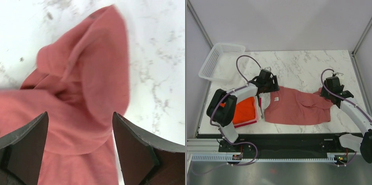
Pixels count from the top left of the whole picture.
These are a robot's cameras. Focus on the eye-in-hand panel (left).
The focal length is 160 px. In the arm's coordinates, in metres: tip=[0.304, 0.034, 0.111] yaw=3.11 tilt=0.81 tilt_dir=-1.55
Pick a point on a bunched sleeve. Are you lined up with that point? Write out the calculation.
Bunched sleeve: pixel (82, 67)
Where the gripper would land if it went straight down: (82, 108)
Gap right in the image ≈ 0.001 m
Gap up in the image ≈ 0.050 m
Image right, in the arm's axes = (cos(yaw), sin(yaw)) = (cos(3.11), sin(3.11)) = (-1.000, 0.032)
Image up, in the arm's axes = (-sin(yaw), cos(yaw)) = (-0.032, -1.000)
Move = gap right * image right + gap up * image up = 0.001 * (-1.000, 0.032) + 0.050 * (-0.032, -1.000) = (-0.003, -0.050) m
Goal = tip + move = (0.304, 0.034) + (-0.003, -0.050) = (0.301, -0.016) m
Length of the move = sqrt((-0.003)^2 + (-0.050)^2) = 0.050 m
Lined up (within 0.02 m)? 0.050 >= 0.02, so no
